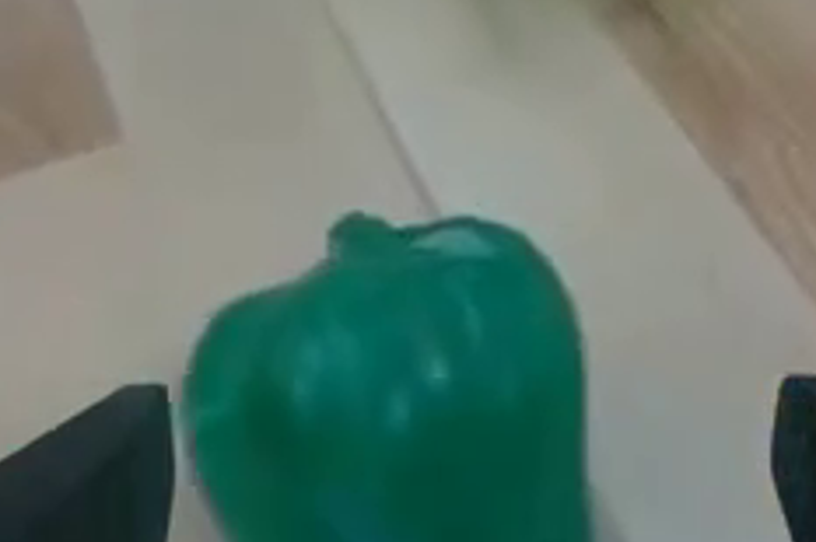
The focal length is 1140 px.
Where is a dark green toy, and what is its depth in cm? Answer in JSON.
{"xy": [383, 382], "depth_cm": 11.3}
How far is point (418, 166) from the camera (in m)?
0.19
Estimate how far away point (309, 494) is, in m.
0.11
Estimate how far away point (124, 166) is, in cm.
19.1
